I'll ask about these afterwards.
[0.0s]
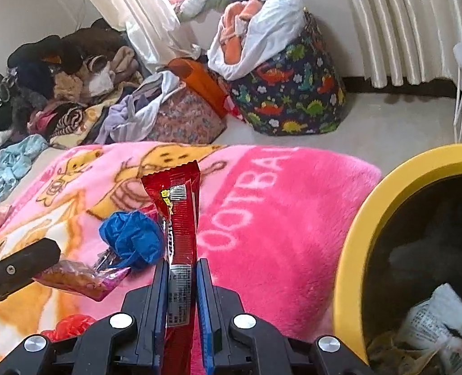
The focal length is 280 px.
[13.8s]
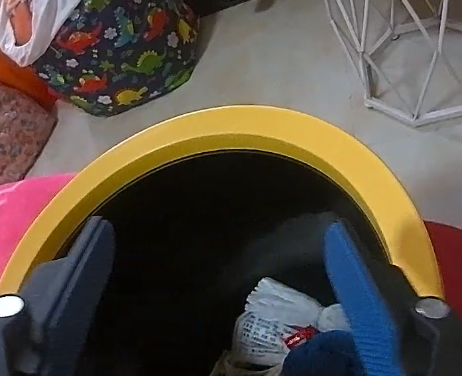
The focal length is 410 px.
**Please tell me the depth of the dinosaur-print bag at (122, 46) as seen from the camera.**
107.6 centimeters

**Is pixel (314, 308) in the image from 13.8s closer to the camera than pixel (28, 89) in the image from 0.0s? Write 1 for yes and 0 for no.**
1

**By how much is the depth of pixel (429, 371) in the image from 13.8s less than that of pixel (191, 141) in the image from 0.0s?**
134.8 centimeters

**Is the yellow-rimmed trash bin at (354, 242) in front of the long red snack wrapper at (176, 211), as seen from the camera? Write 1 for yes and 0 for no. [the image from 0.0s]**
0

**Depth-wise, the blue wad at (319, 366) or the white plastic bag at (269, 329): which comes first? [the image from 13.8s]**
the blue wad

